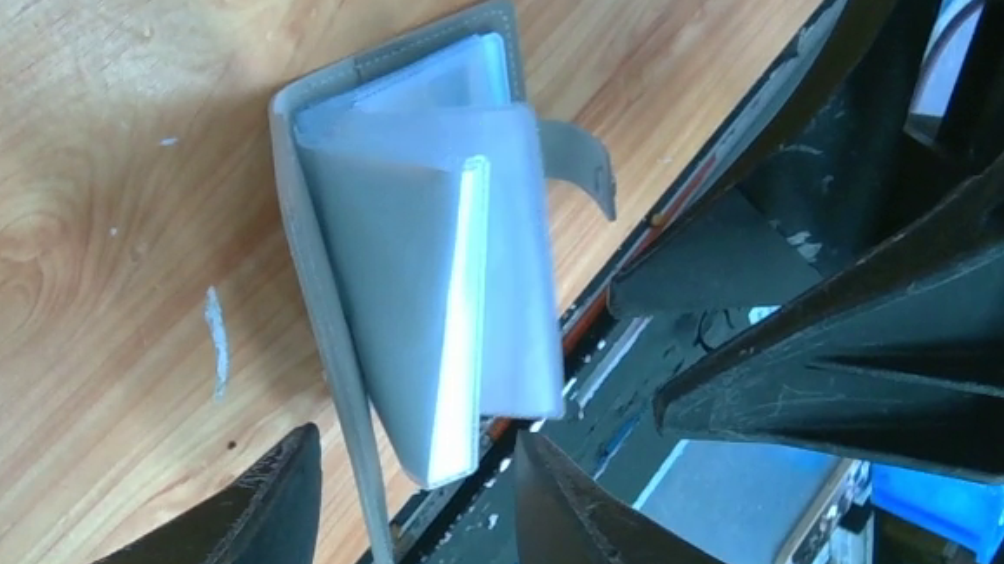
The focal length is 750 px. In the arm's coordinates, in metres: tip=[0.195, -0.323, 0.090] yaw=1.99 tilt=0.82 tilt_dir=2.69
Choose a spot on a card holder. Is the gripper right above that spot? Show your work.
Card holder: pixel (417, 151)
Spot straight below the gripper: (227, 326)
Gap right in the image ≈ 0.026 m
Gap up in the image ≈ 0.050 m
Image right, in the arm's axes = (cos(yaw), sin(yaw)) = (cos(1.99), sin(1.99)) = (-0.407, 0.913)
Image up, in the arm's axes = (-sin(yaw), cos(yaw)) = (-0.913, -0.407)
Move = gap right * image right + gap up * image up = 0.026 * (-0.407, 0.913) + 0.050 * (-0.913, -0.407) = (-0.056, 0.003) m
Target = tip + move = (0.195, -0.323) + (-0.056, 0.003) = (0.139, -0.320) m
Length of the move = sqrt((-0.056)^2 + 0.003^2) = 0.056 m
Lined up (within 0.02 m)? 0.056 >= 0.02, so no
